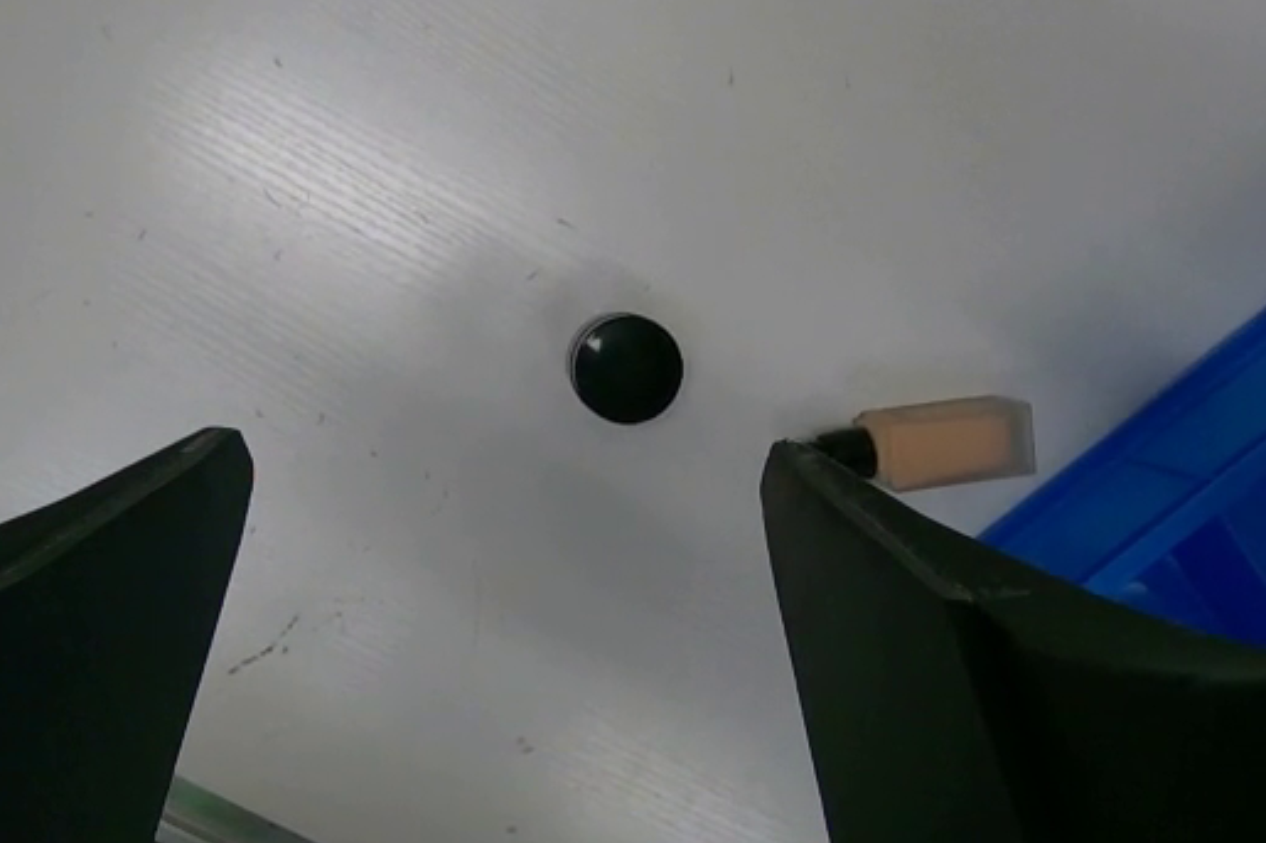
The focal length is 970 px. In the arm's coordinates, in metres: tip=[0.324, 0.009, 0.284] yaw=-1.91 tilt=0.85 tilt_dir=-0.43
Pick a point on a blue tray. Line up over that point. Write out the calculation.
Blue tray: at (1186, 517)
Where the gripper would land: (462, 365)
Error right in the image ≈ 0.270 m
Error up in the image ≈ -0.051 m
Image right, in the arm's axes = (cos(yaw), sin(yaw)) = (cos(-1.91), sin(-1.91)) = (-0.333, -0.943)
Image up, in the arm's axes = (-sin(yaw), cos(yaw)) = (0.943, -0.333)
Move = error right × image right + error up × image up = 0.270 × (-0.333, -0.943) + (-0.051) × (0.943, -0.333) = (-0.138, -0.238) m
Target = tip + move = (0.324, 0.009) + (-0.138, -0.238) = (0.186, -0.229) m
Distance to move = √((-0.138)² + (-0.238)²) = 0.275 m
Lined up already (within 0.02 m)? 0.275 ≥ 0.02, so no
